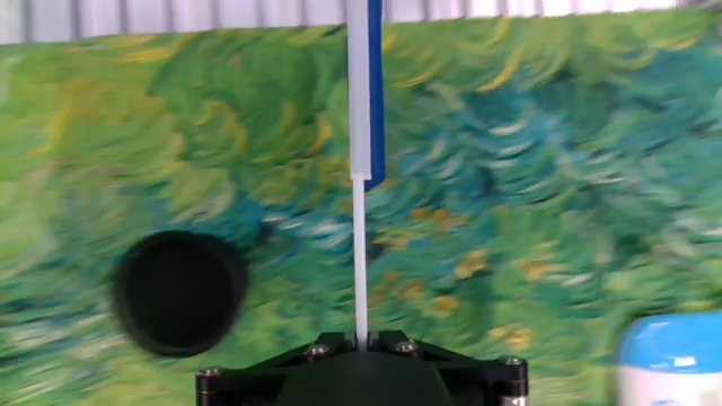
**Tell me the distance from the viewpoint to the point at (469,325). Answer in meters.**
Judging by eye, the point at (469,325) is 0.441 m from the camera.

**Where along the depth axis is the point at (648,45), counting from the camera? Answer in meters.**
From the lens, the point at (648,45) is about 0.430 m away.

**What's the distance from my viewpoint to the point at (225,112)? Answer in meters.**
In camera coordinates, the point at (225,112) has a depth of 0.453 m.

